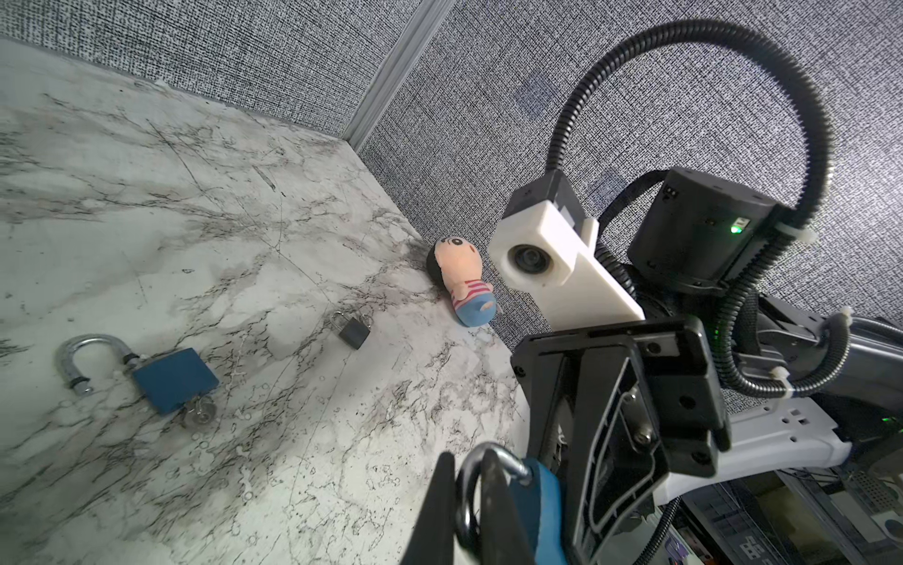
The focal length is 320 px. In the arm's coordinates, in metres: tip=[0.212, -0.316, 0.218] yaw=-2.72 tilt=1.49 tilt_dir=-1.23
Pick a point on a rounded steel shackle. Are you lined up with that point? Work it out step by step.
Rounded steel shackle: pixel (469, 483)
Going straight down, the gripper lands at: (462, 472)
Gap right in the picture ≈ -0.007 m, after correcting for the viewing angle (in raw pixels, the point is right of the landing spot)
Gap up in the picture ≈ -0.010 m
Picture right, in the arm's axes = (cos(yaw), sin(yaw)) = (cos(-2.72), sin(-2.72)) = (-0.912, -0.409)
Picture up, in the arm's axes = (-sin(yaw), cos(yaw)) = (0.409, -0.912)
Move = gap right × picture right + gap up × picture up = -0.007 × (-0.912, -0.409) + (-0.010) × (0.409, -0.912) = (0.002, 0.012) m
Goal = tip + move = (0.212, -0.316) + (0.002, 0.012) = (0.214, -0.304) m
Distance to move = √(0.002² + 0.012²) = 0.012 m
Lined up (within 0.02 m)? 0.012 < 0.02, so yes
